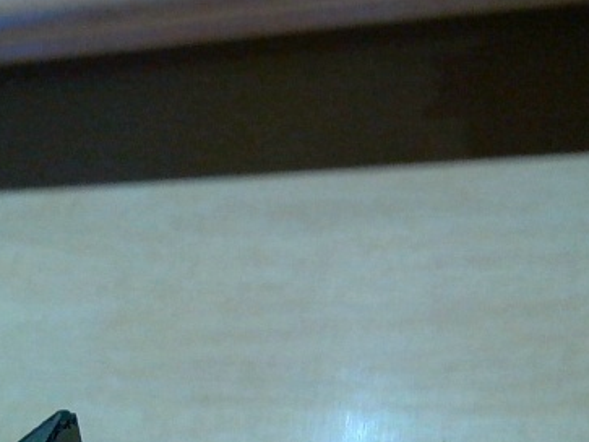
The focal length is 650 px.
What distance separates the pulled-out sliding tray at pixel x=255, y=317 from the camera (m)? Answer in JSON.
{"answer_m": 0.188}
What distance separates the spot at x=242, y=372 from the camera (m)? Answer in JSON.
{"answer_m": 0.176}
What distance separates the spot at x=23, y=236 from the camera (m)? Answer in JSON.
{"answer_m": 0.231}
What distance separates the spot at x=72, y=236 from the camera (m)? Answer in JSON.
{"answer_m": 0.226}
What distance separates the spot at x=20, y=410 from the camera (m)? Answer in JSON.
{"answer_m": 0.182}
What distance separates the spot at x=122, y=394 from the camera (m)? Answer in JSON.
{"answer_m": 0.179}
